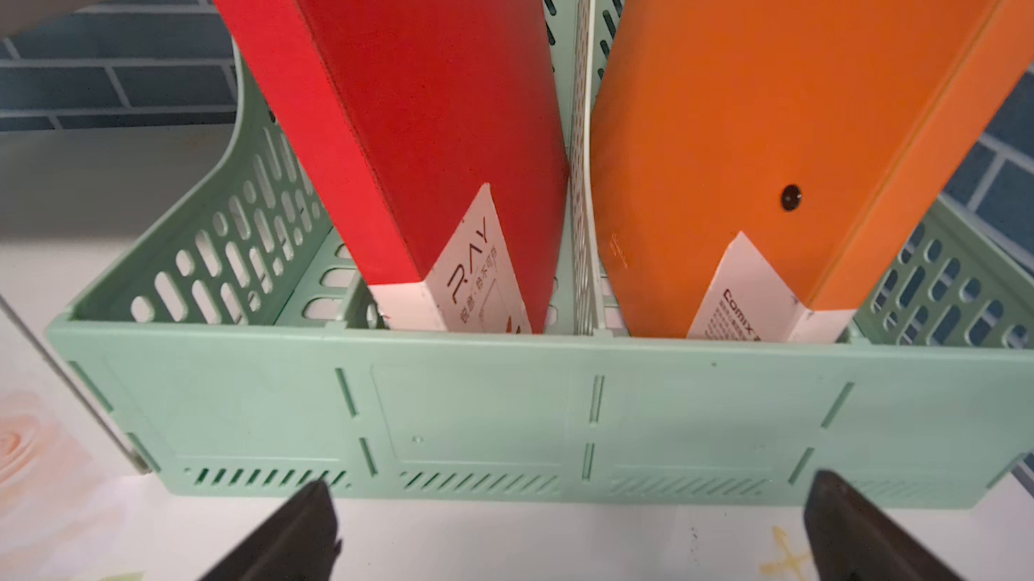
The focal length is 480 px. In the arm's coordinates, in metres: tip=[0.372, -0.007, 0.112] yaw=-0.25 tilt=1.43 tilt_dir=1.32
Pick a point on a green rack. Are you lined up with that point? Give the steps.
Green rack: pixel (532, 399)
Spot straight below the gripper: below the image
Gap right in the image ≈ -0.008 m
Gap up in the image ≈ 0.048 m
Image right, in the arm's axes = (cos(yaw), sin(yaw)) = (cos(-0.25), sin(-0.25)) = (0.969, -0.247)
Image up, in the arm's axes = (-sin(yaw), cos(yaw)) = (0.247, 0.969)
Move = gap right × image right + gap up × image up = -0.008 × (0.969, -0.247) + 0.048 × (0.247, 0.969) = (0.004, 0.048) m
Target = tip + move = (0.372, -0.007) + (0.004, 0.048) = (0.376, 0.041) m
Distance to move = √(0.004² + 0.048²) = 0.048 m
Lined up (within 0.02 m)? 0.048 ≥ 0.02, so no
